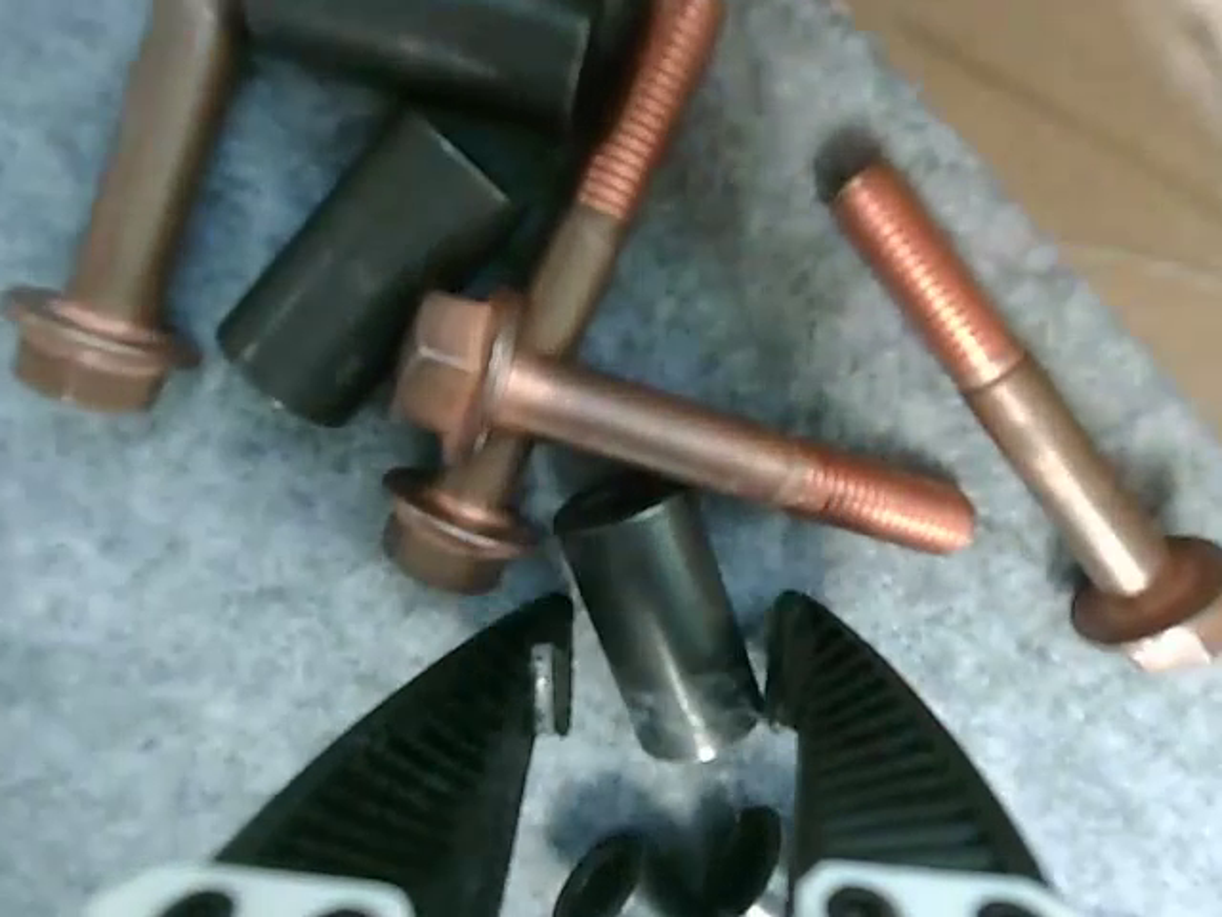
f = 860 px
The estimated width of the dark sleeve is 17 mm.
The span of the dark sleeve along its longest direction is 38 mm.
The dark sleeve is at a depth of 107 mm.
